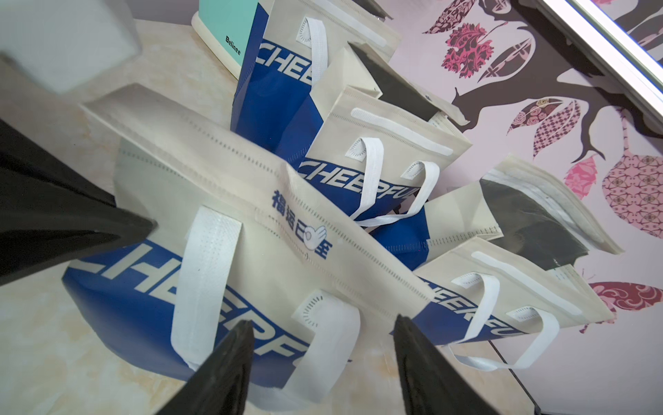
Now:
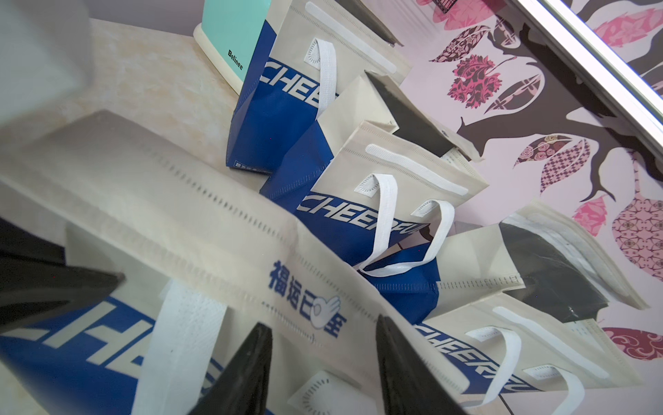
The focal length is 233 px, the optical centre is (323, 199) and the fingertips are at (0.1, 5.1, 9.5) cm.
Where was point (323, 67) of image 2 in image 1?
[314, 45]
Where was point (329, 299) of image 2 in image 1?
[317, 229]
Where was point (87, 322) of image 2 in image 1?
[132, 259]
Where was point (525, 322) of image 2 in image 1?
[502, 266]
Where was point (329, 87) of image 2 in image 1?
[321, 64]
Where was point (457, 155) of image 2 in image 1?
[441, 119]
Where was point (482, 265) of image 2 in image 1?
[466, 220]
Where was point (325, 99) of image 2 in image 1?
[317, 76]
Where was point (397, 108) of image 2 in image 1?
[383, 77]
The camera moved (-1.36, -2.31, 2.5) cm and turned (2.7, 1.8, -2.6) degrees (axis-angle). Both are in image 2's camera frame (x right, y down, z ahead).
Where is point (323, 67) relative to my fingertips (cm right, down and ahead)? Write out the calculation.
In image 1: (314, 45)
Lens distortion: small
With the camera's turn undone = (314, 45) rotated by (-2.7, -1.8, 2.6) degrees = (314, 60)
Parallax in x = 314 - 323 = -9 px, too small to triangulate
Depth by eye ≈ 27.3 cm
Right of the camera ≈ 0.0 cm
Down from the camera ≈ -14.4 cm
Offset = (right, down, depth) - fingertips = (0.0, -14.4, 27.3) - (0.1, 5.1, 9.5) = (-0.1, -19.5, 17.8) cm
Is that point where the fingertips would close? no
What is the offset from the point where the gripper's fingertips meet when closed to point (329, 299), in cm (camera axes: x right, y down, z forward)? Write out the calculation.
In image 1: (317, 229)
Lens distortion: small
With the camera's turn undone = (317, 229) rotated by (-2.7, -1.8, 2.6) degrees = (308, 240)
Parallax in y = 240 - 299 = -59 px
Pixels from centre = 240 - 199 = 41 px
Depth = (focal length * move down - pixels from centre * move ahead) / parallax = (233 * (-2.31) - 41 * 2.5) / (-59) = (-538.23 - 102.5) / (-59) = -640.73 / (-59) = 10.9 cm
Right of the camera ≈ 0.3 cm
Down from the camera ≈ 4.3 cm
Offset = (right, down, depth) - fingertips = (0.3, 4.3, 10.9) - (0.1, 5.1, 9.5) = (0.2, -0.8, 1.4) cm
Is that point where the fingertips would close? maybe
